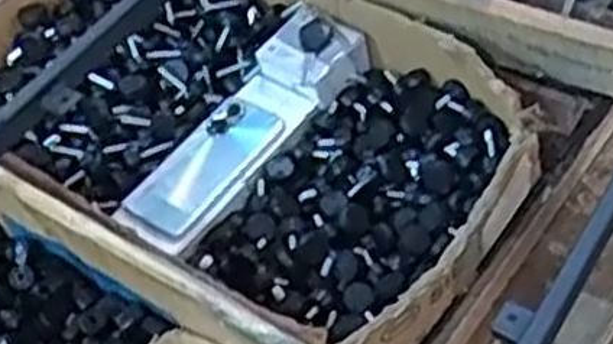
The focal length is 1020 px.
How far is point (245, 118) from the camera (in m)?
0.99
